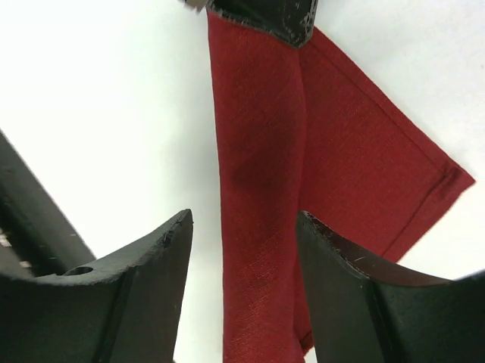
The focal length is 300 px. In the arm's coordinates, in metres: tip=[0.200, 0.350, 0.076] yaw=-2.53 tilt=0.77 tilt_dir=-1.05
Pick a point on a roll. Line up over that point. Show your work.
Roll: at (261, 13)
Going straight down, the gripper lands at: (240, 202)
Offset right in the picture: about 0.012 m
Offset up in the picture: about 0.103 m
Picture right, in the arm's axes = (cos(yaw), sin(yaw)) = (cos(-2.53), sin(-2.53)) = (-0.819, -0.574)
Picture up, in the arm's axes = (-sin(yaw), cos(yaw)) = (0.574, -0.819)
Move = offset right * picture right + offset up * picture up = 0.012 * (-0.819, -0.574) + 0.103 * (0.574, -0.819) = (0.049, -0.091) m
New position = tip + move = (0.200, 0.350) + (0.049, -0.091) = (0.249, 0.259) m
Distance to move = sqrt(0.049^2 + (-0.091)^2) = 0.103 m
Lined up before the move (within 0.02 m)? 0.103 >= 0.02, so no
